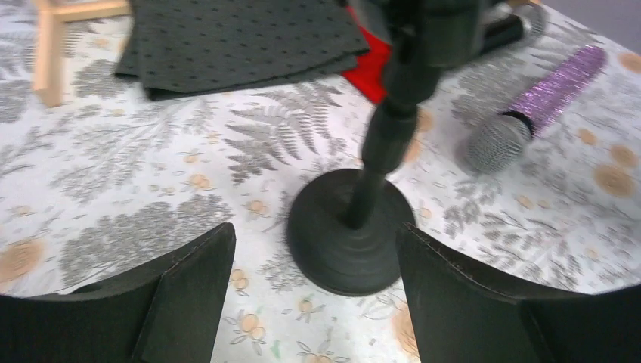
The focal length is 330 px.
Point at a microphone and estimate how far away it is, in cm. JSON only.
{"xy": [500, 139], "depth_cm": 28.2}
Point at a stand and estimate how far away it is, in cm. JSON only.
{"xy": [350, 211], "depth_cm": 24.1}
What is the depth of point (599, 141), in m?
0.351
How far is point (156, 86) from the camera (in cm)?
31.2
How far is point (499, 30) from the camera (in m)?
0.372
